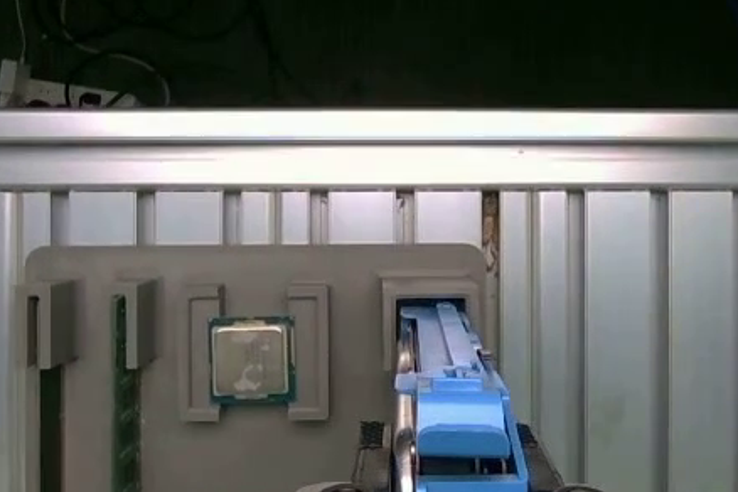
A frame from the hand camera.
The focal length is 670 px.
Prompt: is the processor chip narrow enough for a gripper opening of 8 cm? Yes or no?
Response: yes

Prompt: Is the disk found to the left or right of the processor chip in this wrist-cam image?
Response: right

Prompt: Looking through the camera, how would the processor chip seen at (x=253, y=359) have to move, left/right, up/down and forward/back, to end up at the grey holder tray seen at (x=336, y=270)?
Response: right 3 cm, then up 4 cm, then forward 1 cm

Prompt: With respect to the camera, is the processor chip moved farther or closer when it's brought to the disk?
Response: closer

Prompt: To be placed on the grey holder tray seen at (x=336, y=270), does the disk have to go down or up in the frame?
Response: up

